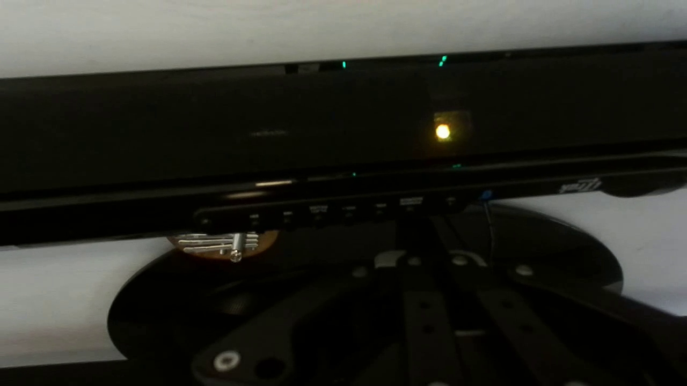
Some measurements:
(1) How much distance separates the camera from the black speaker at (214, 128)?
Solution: Around 0.163 m
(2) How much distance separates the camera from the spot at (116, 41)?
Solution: Around 0.193 m
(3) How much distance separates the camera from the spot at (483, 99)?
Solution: Around 0.174 m
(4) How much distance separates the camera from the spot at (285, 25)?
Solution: Around 0.197 m
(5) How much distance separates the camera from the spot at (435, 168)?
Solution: Around 0.162 m
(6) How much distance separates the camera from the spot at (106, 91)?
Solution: Around 0.168 m
